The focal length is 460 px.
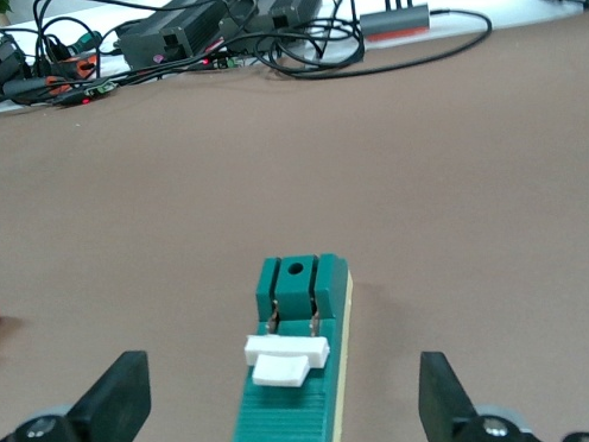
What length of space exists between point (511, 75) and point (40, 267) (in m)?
0.47

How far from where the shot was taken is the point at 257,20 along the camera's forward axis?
655 millimetres

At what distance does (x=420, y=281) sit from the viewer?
0.928 feet

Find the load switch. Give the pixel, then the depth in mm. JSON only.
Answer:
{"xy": [292, 377], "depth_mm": 205}

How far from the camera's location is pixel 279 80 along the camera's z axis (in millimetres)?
586

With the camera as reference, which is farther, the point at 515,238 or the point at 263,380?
the point at 515,238

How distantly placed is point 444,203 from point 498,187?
0.138 ft

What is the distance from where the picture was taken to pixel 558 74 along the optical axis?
43.1 centimetres

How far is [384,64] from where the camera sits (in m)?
0.54

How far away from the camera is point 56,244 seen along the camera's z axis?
419 mm

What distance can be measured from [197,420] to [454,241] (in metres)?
0.19

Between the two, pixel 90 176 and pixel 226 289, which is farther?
pixel 90 176

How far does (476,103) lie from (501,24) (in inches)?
8.42

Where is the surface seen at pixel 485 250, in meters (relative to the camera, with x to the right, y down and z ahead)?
(0.122, 0.019, 0.288)

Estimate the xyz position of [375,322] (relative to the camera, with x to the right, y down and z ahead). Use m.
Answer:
(0.048, 0.059, 0.268)

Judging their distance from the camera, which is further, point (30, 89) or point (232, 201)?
point (30, 89)

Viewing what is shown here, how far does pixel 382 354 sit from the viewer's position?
0.823 feet

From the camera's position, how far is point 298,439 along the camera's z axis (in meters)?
0.20
